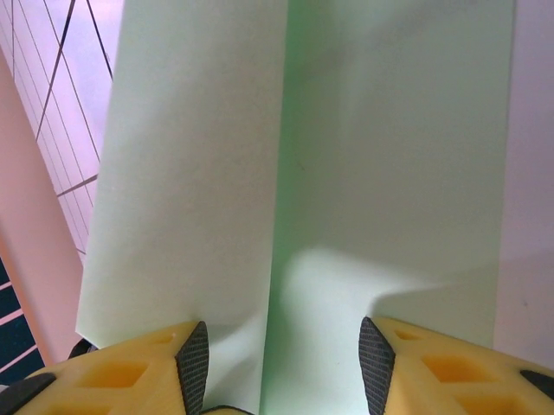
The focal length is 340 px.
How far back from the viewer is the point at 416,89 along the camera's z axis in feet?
0.214

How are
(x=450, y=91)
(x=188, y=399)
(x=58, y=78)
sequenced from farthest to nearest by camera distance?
(x=58, y=78), (x=188, y=399), (x=450, y=91)

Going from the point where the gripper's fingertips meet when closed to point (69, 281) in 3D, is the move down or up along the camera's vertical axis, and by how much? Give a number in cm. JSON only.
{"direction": "down", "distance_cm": 9.9}

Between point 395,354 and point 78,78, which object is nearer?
point 395,354

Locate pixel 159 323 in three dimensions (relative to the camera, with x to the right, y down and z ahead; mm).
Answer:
(-34, 33, 99)

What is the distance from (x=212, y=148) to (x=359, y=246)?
0.151 feet

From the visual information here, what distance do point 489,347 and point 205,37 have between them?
0.094 meters

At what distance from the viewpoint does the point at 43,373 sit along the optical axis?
0.214 feet

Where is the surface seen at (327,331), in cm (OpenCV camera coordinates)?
(1.7, 3.9, 11.1)

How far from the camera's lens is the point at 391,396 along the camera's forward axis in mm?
73

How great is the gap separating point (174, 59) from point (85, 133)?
0.816 ft

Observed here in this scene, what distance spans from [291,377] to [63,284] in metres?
0.649

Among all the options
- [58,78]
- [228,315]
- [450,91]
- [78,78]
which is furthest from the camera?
[58,78]

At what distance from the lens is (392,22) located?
0.213 ft

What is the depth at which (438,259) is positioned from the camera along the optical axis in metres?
0.073

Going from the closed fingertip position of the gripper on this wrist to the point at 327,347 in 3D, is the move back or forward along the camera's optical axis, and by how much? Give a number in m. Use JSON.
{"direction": "forward", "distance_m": 0.021}

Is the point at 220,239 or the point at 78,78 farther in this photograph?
the point at 78,78

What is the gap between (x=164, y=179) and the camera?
0.295ft

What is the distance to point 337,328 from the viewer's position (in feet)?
0.351

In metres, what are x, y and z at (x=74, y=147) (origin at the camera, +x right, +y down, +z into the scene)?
(-0.203, -0.064, 0.341)

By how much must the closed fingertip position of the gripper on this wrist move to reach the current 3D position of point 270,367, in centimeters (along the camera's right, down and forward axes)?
(-0.5, 3.5, 5.8)

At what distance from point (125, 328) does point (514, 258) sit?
99mm

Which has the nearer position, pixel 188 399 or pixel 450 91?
pixel 450 91

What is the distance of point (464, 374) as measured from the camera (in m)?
0.068

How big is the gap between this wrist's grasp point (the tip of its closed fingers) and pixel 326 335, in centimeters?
2.4

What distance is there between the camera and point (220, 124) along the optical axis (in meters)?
0.087

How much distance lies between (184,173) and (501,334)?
0.080 metres
